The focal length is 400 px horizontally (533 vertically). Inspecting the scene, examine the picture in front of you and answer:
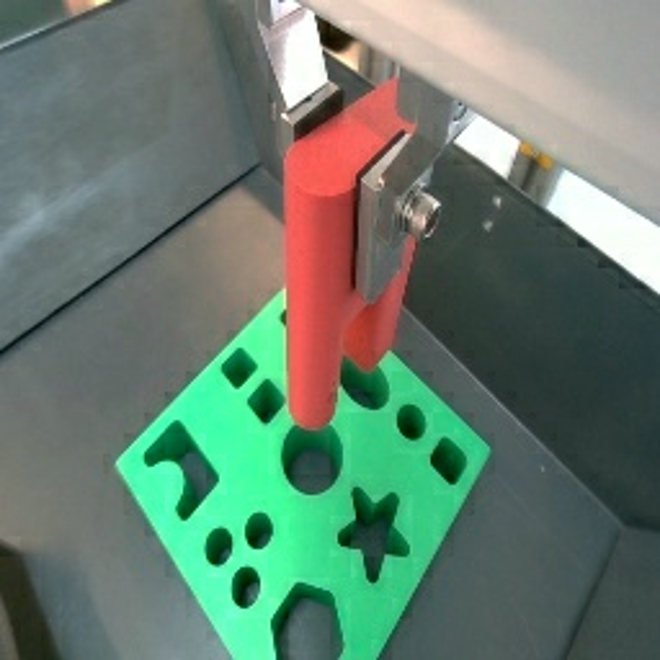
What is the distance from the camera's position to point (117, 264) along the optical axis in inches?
19.55

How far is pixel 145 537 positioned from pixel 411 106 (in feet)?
1.184

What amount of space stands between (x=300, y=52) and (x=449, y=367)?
36.6 centimetres

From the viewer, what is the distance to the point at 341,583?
300 mm

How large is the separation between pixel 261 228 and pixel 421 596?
0.369 m

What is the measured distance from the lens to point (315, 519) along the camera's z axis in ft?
1.051

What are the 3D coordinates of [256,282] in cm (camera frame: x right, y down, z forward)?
(-8.0, -4.3, 48.9)

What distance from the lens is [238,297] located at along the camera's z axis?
1.569ft

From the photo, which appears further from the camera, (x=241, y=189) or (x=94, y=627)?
(x=241, y=189)

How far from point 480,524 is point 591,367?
0.142 metres

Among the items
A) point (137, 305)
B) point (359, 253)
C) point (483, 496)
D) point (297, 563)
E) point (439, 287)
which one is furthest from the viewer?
point (137, 305)

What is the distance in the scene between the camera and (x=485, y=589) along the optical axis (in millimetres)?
345

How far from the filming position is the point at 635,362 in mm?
318

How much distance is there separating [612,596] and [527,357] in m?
0.162

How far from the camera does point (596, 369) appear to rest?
0.342m

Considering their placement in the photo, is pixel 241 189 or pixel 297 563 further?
pixel 241 189

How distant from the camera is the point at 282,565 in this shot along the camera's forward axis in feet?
1.000

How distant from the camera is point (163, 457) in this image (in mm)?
365

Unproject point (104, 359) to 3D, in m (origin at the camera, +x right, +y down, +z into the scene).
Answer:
(-0.239, 0.025, 0.438)

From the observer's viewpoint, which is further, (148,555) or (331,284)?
(148,555)

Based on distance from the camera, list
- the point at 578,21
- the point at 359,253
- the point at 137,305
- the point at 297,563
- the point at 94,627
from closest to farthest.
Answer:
the point at 578,21 < the point at 359,253 < the point at 297,563 < the point at 94,627 < the point at 137,305

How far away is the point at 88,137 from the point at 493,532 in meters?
0.517

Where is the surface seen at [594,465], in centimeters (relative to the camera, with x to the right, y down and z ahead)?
(25.4, 9.5, 37.2)
